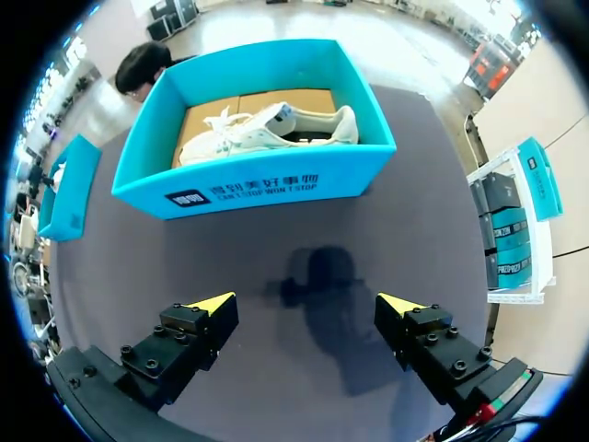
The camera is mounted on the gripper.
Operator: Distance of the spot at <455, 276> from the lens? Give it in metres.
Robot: 0.298 metres.
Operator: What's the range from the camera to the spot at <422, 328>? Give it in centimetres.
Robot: 6.3 centimetres.
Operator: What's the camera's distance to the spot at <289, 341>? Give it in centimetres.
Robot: 26.5 centimetres.
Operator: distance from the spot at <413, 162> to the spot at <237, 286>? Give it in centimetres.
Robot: 40.6 centimetres.
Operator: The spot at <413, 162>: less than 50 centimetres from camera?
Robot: Yes.
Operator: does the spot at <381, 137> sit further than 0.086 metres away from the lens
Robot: Yes.
